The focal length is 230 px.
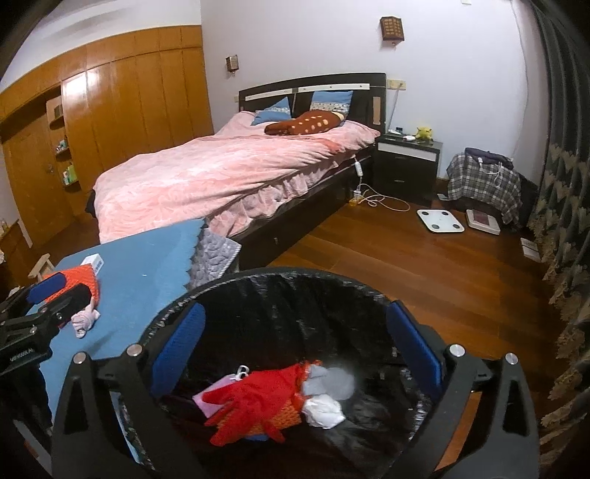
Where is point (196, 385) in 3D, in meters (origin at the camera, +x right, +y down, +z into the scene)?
(-0.144, 0.206, 0.255)

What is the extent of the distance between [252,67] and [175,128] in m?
1.44

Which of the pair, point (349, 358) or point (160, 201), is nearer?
point (349, 358)

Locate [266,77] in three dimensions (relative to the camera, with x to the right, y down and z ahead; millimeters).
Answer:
(-359, -1950, 2145)

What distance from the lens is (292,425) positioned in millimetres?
237

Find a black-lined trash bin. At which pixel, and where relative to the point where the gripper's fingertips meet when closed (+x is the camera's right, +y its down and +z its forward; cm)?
[258,291], offset (-5.6, 3.6, 19.2)

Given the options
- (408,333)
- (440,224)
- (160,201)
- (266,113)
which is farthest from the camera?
(266,113)

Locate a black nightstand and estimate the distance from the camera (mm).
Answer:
(406, 166), 1443 mm

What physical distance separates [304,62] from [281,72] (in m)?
0.33

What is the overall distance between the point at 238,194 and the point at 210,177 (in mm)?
136

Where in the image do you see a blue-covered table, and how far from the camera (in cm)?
(148,265), 39.0 cm

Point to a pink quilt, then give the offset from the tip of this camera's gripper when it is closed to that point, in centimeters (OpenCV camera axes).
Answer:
[221,173], offset (-30.4, -31.4, 72.6)

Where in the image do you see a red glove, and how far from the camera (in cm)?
[251, 402], 25.8 cm

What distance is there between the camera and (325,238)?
1.27m

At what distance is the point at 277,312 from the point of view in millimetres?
324

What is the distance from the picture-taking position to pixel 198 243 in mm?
467

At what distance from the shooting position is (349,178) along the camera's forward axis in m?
1.49

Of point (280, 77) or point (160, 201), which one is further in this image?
point (280, 77)

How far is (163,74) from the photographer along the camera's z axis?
214.0 centimetres

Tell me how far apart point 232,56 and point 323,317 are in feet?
10.74

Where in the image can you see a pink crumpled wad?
[85, 321]

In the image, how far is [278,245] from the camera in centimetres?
113.9

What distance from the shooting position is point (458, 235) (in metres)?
1.17
